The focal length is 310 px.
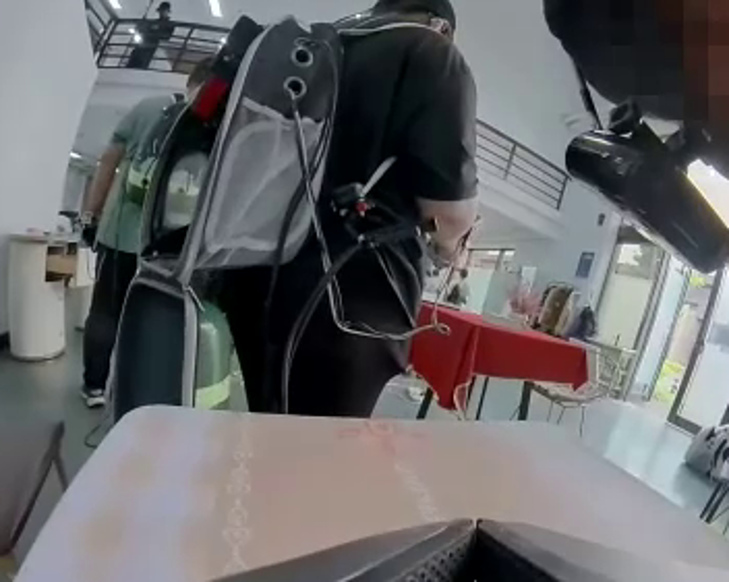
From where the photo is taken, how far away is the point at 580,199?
458.6cm

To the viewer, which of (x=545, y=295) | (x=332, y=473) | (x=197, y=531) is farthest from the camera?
(x=545, y=295)

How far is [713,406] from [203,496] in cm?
445.3

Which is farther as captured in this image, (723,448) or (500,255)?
(500,255)

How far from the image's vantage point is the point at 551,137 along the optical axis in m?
4.905

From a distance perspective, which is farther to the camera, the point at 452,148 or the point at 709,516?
the point at 709,516

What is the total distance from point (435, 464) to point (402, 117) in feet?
1.733

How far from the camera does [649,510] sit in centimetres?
20.8

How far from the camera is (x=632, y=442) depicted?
1900 mm

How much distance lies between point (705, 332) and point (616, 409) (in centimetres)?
153.2

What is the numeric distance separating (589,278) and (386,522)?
5.115 metres

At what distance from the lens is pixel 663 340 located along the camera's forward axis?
2961 millimetres

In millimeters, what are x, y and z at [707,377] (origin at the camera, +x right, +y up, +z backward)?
(3889, -808, -2138)

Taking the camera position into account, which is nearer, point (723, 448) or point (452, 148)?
point (452, 148)

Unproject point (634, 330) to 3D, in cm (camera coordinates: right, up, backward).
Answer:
(369.6, -38.1, -330.8)

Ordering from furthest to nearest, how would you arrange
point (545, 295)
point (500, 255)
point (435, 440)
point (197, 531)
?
point (500, 255) > point (545, 295) > point (435, 440) > point (197, 531)

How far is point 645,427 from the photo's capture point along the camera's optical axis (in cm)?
228.0

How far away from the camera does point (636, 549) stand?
155 millimetres

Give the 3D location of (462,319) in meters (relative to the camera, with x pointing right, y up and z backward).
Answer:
(0.388, -0.109, -1.222)

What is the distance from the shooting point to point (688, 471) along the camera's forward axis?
137.4 centimetres

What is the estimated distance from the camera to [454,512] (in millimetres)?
231

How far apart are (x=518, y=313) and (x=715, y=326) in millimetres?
3337

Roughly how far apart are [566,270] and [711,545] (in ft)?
17.487
